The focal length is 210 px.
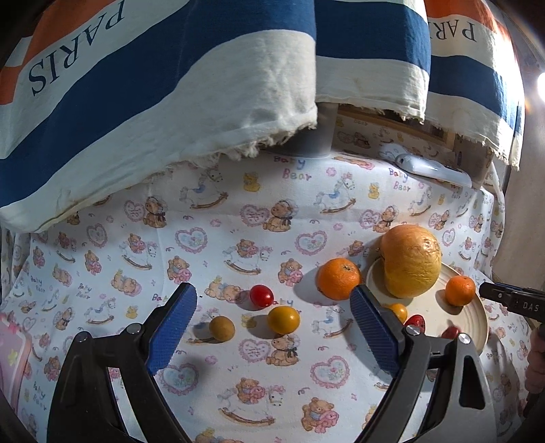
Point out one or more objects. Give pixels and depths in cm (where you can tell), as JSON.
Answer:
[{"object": "yellow tomato", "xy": [283, 319], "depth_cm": 17.4}, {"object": "mandarin", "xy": [459, 291]}, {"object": "cream plate", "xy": [439, 309], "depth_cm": 18.9}, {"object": "big yellow grapefruit", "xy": [411, 260], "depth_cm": 17.6}, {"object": "brown longan", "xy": [222, 328], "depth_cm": 16.6}, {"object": "red tomato", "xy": [262, 295], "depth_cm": 20.6}]

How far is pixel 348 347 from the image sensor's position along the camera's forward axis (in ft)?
0.553

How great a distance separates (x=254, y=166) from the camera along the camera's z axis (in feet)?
0.606

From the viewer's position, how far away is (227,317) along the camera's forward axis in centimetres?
19.6

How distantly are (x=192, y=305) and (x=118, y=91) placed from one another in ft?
0.484

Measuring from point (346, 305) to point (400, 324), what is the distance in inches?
6.24

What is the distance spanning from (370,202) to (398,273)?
0.083 metres

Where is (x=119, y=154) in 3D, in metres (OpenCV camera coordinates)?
(-0.103, -0.049, 0.108)

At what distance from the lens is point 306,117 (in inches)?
3.26

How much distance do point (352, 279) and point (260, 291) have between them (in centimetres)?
9.8

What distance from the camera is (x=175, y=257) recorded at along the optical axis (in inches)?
8.61

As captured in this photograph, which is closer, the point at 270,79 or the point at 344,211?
the point at 270,79

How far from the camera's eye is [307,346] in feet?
0.561

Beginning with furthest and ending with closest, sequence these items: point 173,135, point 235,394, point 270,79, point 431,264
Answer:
1. point 431,264
2. point 235,394
3. point 173,135
4. point 270,79

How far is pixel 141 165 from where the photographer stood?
0.366ft

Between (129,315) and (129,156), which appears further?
(129,315)

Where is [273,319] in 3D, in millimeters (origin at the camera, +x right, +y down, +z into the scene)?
(2, 84, 177)

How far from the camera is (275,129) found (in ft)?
0.250
